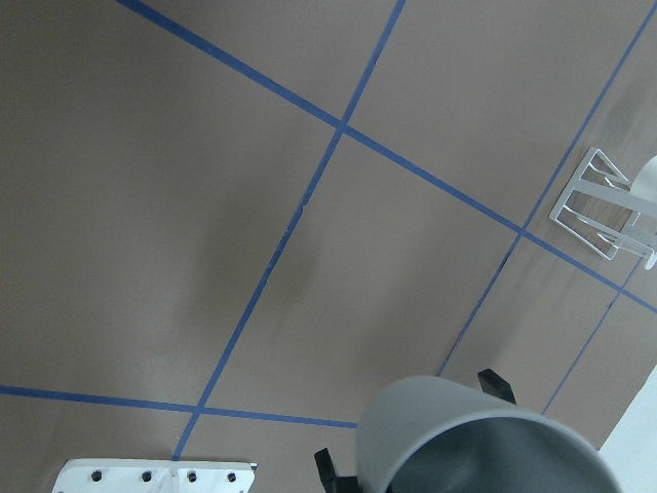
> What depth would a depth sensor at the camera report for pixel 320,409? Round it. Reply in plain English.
About 71 centimeters.
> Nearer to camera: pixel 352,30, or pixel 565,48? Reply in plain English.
Pixel 352,30.
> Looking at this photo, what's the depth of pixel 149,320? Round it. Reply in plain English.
It's roughly 53 centimeters from the lens.
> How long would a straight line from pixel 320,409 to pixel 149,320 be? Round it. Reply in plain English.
31 centimeters
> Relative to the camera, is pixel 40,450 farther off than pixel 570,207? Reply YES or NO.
NO.
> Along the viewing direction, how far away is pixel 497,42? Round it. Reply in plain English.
That's 61 centimeters.
